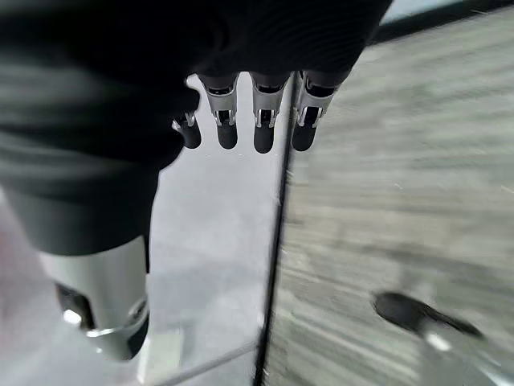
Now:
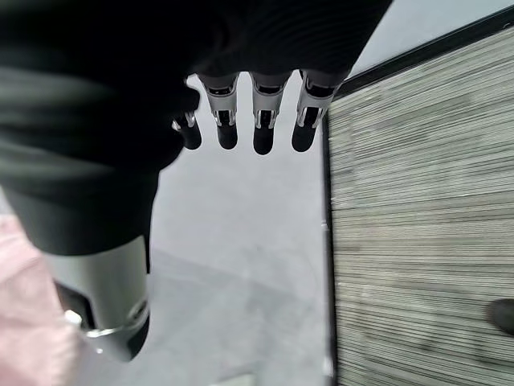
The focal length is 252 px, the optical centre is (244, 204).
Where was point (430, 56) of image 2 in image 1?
[401, 37]
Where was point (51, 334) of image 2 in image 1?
out of view
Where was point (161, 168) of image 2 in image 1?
on the gripper
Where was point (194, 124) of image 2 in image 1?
on the gripper
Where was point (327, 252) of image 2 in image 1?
[275, 225]
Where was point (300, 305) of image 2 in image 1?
[242, 268]
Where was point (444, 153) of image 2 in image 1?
[392, 142]
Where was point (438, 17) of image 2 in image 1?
out of view
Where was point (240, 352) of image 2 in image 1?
[177, 306]
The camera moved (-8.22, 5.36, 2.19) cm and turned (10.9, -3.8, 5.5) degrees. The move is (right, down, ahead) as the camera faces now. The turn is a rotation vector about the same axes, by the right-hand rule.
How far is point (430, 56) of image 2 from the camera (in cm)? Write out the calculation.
Match in image 1: (401, 37)
Lens distortion: small
Without the rotation = (401, 37) rotated by (-10.9, 3.8, -5.5) degrees = (393, 80)
Disparity in x = 393 − 430 = -37 px
Pixels from centre = 393 − 244 = 149 px
Depth = (focal length × move right − pixels from centre × move ahead) ÷ disparity = (252 × (-8.22) − 149 × 2.19) ÷ (-37) = (-2071.44 − 326.31) ÷ (-37) = -2397.75 ÷ (-37) = 64.8 cm
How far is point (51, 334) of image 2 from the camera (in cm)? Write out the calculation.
Match in image 1: out of view, so can't triangulate
Estimated depth ≈ 27.0 cm
